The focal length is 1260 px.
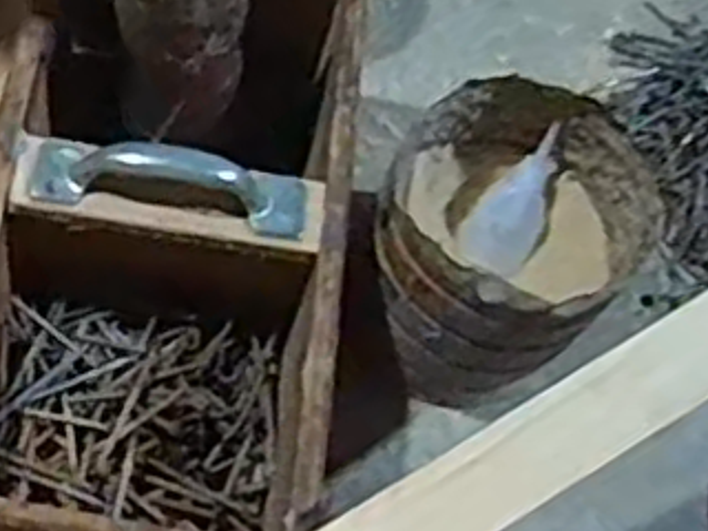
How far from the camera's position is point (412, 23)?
0.818 metres

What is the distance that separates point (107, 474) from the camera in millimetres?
587

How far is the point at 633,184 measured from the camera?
66.1cm

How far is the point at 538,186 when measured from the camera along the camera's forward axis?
26.89 inches

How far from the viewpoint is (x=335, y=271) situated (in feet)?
1.896

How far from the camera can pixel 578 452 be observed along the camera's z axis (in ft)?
1.733

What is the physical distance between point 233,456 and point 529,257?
18.8 cm

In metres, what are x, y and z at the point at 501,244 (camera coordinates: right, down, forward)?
(0.074, -0.011, 0.681)

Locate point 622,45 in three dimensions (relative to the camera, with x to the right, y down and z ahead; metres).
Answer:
(0.170, -0.144, 0.852)

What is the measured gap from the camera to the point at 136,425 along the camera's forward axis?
0.592 metres

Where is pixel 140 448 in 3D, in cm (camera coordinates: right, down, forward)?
(-10.3, 8.7, 59.6)

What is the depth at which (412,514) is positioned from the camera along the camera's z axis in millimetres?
513

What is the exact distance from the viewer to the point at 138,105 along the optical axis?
0.746m
